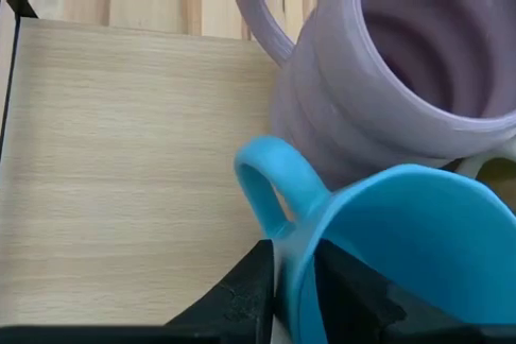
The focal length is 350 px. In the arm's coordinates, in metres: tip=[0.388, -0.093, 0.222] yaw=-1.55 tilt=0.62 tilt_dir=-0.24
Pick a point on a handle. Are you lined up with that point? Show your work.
Handle: pixel (271, 165)
Going straight down, the gripper lands at: (298, 251)
Offset right in the picture ≈ -0.009 m
Offset up in the picture ≈ 0.027 m
Picture right, in the arm's axes = (cos(yaw), sin(yaw)) = (cos(-1.55), sin(-1.55)) = (0.021, -1.000)
Picture up, in the arm's axes = (-sin(yaw), cos(yaw)) = (1.000, 0.021)
Move = offset right × picture right + offset up × picture up = -0.009 × (0.021, -1.000) + 0.027 × (1.000, 0.021) = (0.027, 0.010) m
New position = tip + move = (0.388, -0.093) + (0.027, 0.010) = (0.415, -0.083) m
Length of the move = √(0.027² + 0.010²) = 0.029 m
Lined up (within 0.02 m)? 0.029 ≥ 0.02, so no
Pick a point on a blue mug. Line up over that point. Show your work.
Blue mug: pixel (417, 219)
Going straight down, the gripper lands at: (298, 251)
Offset right in the picture ≈ 0.047 m
Offset up in the picture ≈ 0.013 m
Picture right, in the arm's axes = (cos(yaw), sin(yaw)) = (cos(-1.55), sin(-1.55)) = (0.021, -1.000)
Picture up, in the arm's axes = (-sin(yaw), cos(yaw)) = (1.000, 0.021)
Move = offset right × picture right + offset up × picture up = 0.047 × (0.021, -1.000) + 0.013 × (1.000, 0.021) = (0.014, -0.047) m
New position = tip + move = (0.388, -0.093) + (0.014, -0.047) = (0.402, -0.140) m
Length of the move = √(0.014² + (-0.047)²) = 0.049 m
Already lined up (within 0.02 m)? 0.049 ≥ 0.02, so no
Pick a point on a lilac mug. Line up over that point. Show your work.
Lilac mug: pixel (358, 107)
Going straight down, the gripper lands at: (298, 251)
Offset right in the picture ≈ 0.018 m
Offset up in the picture ≈ 0.046 m
Picture right, in the arm's axes = (cos(yaw), sin(yaw)) = (cos(-1.55), sin(-1.55)) = (0.021, -1.000)
Picture up, in the arm's axes = (-sin(yaw), cos(yaw)) = (1.000, 0.021)
Move = offset right × picture right + offset up × picture up = 0.018 × (0.021, -1.000) + 0.046 × (1.000, 0.021) = (0.046, -0.017) m
New position = tip + move = (0.388, -0.093) + (0.046, -0.017) = (0.434, -0.110) m
Length of the move = √(0.046² + (-0.017)²) = 0.049 m
Already lined up (within 0.02 m)? 0.049 ≥ 0.02, so no
